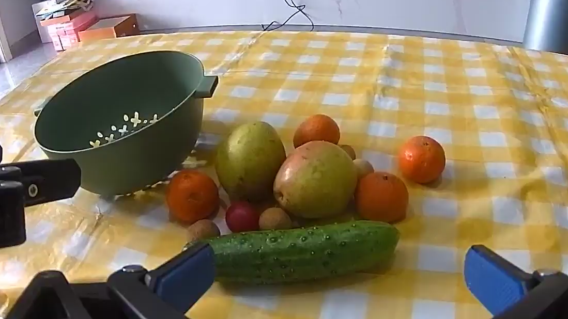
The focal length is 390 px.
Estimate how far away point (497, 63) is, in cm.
56.9
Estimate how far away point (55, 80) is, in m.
0.58
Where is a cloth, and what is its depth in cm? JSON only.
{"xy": [528, 138], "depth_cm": 41.0}
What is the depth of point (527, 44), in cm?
157.2
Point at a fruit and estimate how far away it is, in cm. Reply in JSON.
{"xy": [316, 192], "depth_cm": 29.5}
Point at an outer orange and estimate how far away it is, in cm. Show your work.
Position in the image: (422, 159)
Edge pixels: (399, 148), (443, 170)
Span in pixels = √((443 - 399)² + (170 - 148)²) = 49 px
Real span ≈ 4.6 cm
Distance = focal length × real span / span in pixels = 390 × 4.6 / 49 = 36.6 cm
